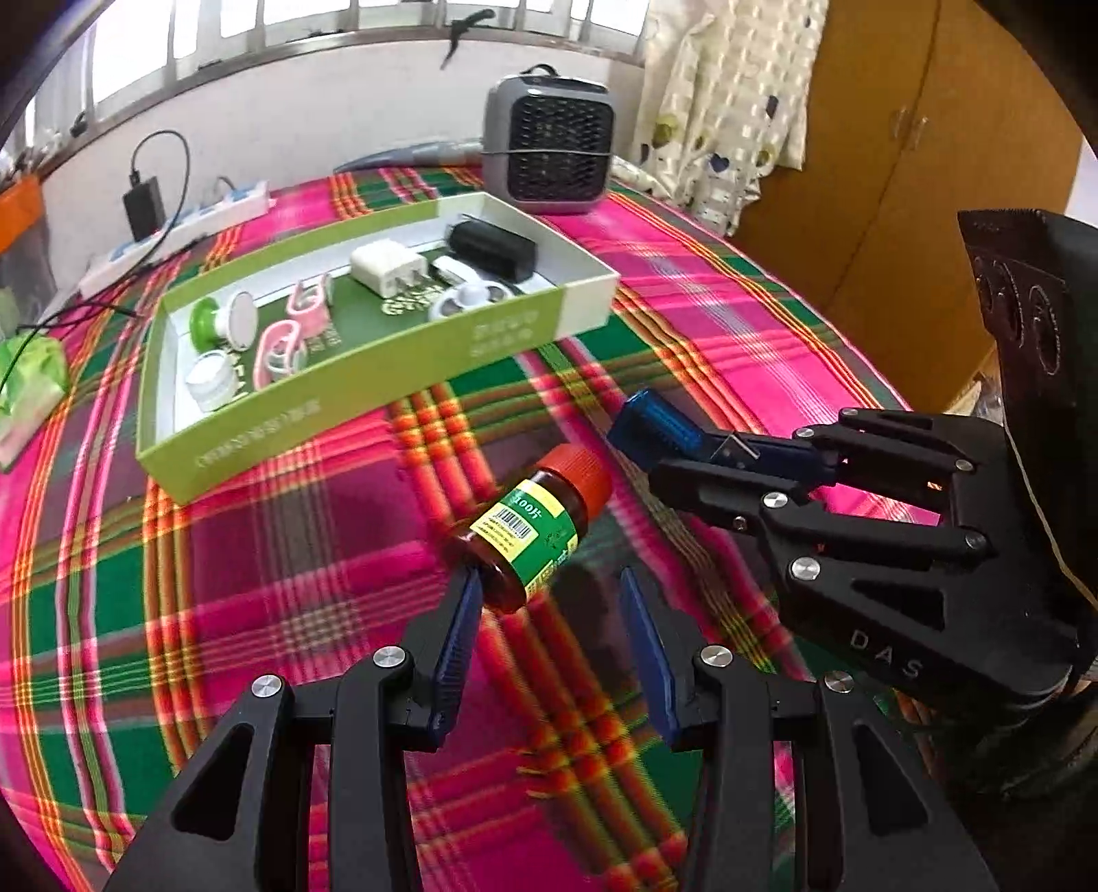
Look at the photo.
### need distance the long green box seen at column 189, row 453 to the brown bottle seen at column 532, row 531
Straight line: 13.3cm.

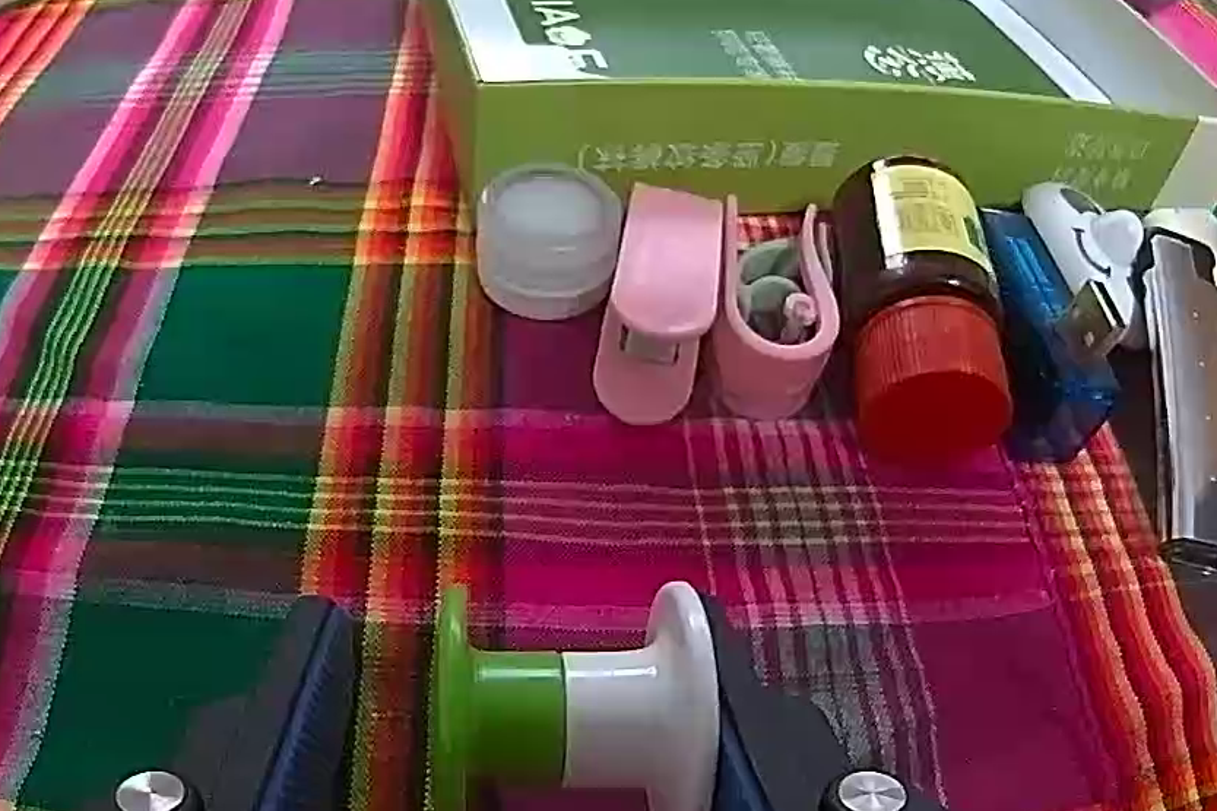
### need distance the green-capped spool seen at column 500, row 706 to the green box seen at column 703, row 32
Straight line: 21.6cm.

